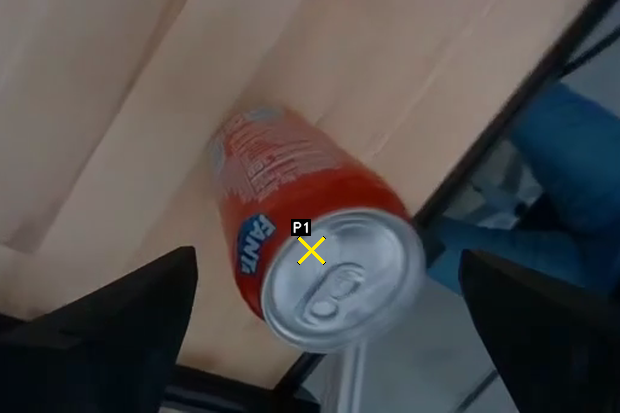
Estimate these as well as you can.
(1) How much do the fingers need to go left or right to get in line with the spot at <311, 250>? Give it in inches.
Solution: left by 0.3 in
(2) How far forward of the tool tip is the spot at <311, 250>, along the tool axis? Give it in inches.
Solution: 0.4 in
